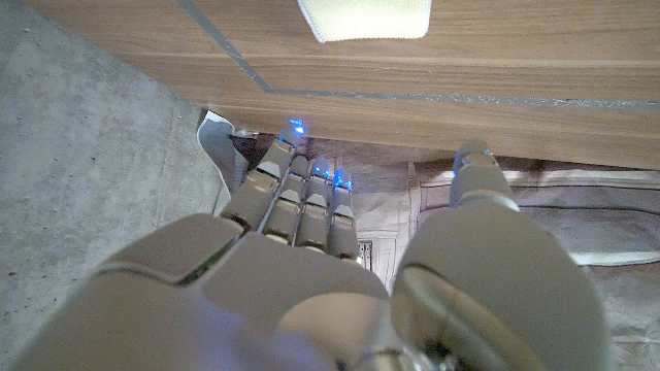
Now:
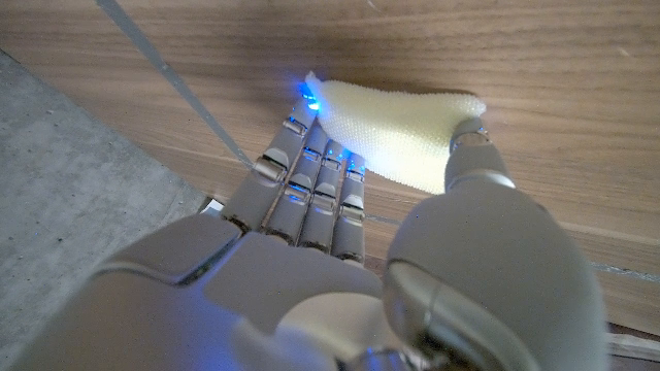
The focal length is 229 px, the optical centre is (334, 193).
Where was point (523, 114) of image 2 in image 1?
out of view
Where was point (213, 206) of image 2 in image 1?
[212, 117]
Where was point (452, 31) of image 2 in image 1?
out of view
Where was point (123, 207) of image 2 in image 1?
[131, 125]
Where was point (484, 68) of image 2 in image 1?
out of view
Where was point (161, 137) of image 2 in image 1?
[144, 43]
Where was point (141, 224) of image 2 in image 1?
[153, 140]
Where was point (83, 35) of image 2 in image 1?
out of view
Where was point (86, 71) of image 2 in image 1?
out of view
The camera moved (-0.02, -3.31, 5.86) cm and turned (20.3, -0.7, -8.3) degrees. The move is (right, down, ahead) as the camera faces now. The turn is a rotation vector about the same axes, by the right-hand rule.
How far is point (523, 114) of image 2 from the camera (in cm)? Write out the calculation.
Same point in image 1: out of view, so can't triangulate
Depth ≈ 12.3 cm
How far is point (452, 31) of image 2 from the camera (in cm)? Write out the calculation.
Same point in image 1: out of view, so can't triangulate
Depth ≈ 10.0 cm
